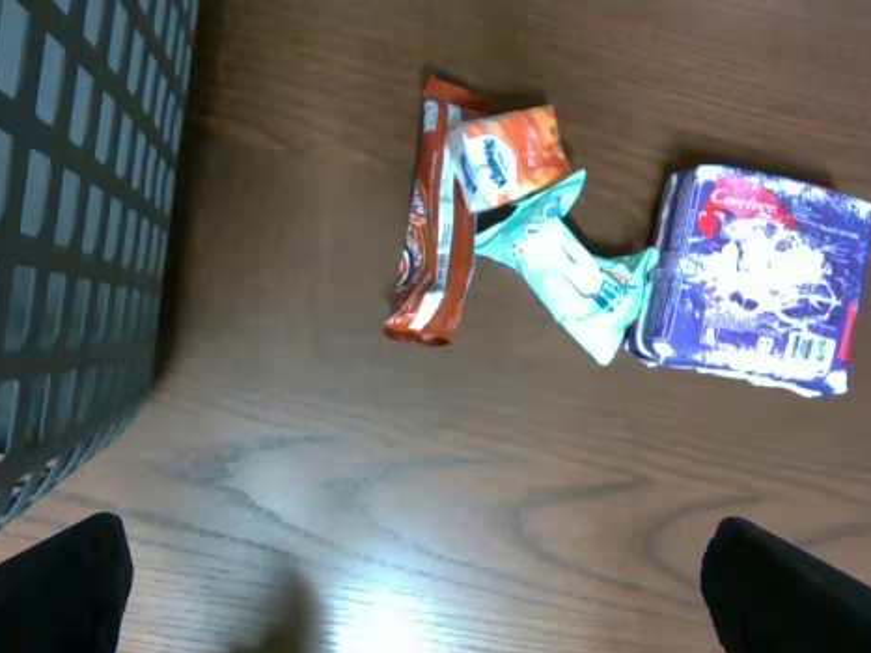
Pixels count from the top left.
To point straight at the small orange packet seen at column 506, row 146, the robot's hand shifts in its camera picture up.
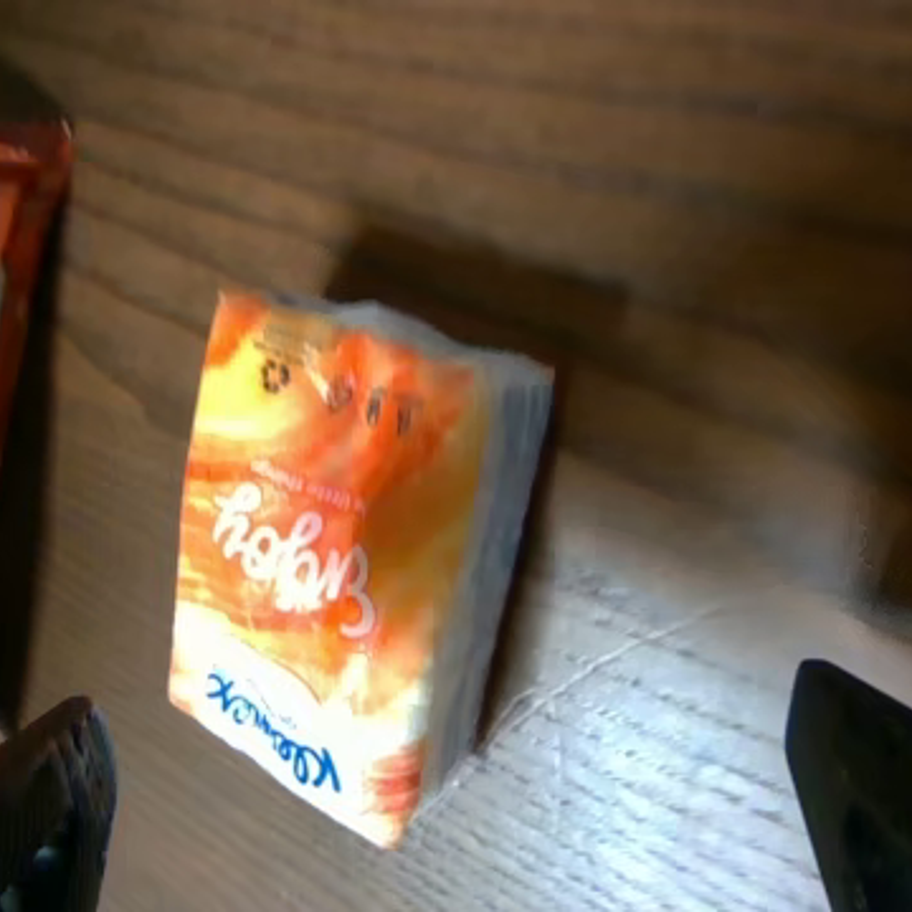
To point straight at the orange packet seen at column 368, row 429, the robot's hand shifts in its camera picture up.
